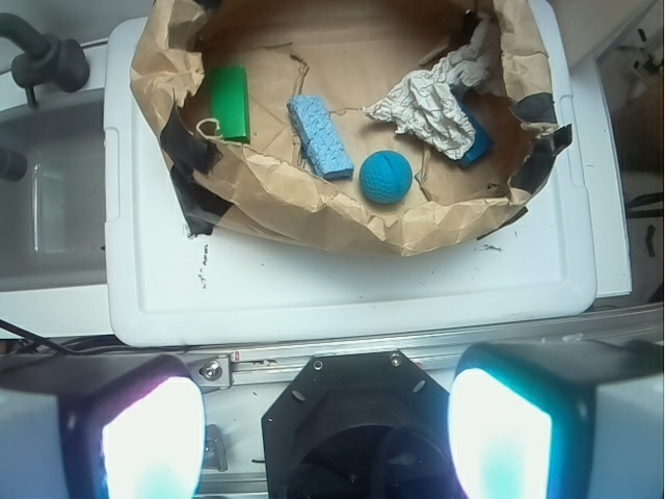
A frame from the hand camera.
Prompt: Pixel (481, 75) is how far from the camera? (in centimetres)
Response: 25.0 centimetres from the camera.

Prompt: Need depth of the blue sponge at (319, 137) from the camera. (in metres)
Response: About 0.271 metres from the camera.

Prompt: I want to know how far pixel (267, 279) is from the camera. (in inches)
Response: About 11.4 inches.

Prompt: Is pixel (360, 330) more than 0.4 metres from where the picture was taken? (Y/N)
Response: N

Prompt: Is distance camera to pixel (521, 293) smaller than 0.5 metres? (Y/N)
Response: Y

